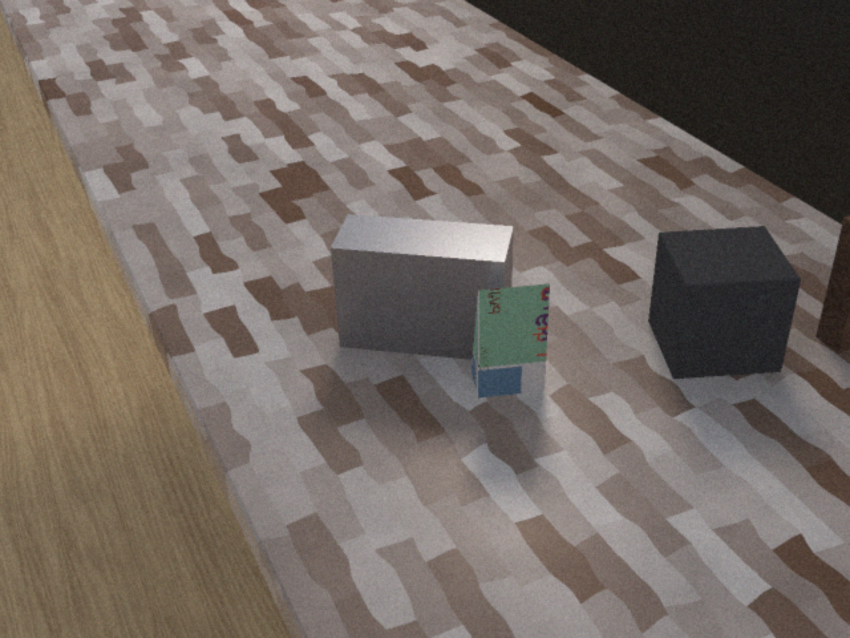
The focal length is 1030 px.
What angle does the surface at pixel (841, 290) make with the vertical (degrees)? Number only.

0

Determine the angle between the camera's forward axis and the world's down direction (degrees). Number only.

55

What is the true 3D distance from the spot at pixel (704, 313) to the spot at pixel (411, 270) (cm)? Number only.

18.0

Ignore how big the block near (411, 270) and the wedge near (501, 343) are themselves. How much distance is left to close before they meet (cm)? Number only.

0.6

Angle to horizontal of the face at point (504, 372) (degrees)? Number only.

90

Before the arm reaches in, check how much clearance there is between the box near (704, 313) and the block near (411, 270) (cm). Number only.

9.3

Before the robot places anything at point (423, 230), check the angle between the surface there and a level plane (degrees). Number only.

0

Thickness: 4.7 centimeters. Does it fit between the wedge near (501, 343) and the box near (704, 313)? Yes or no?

Yes

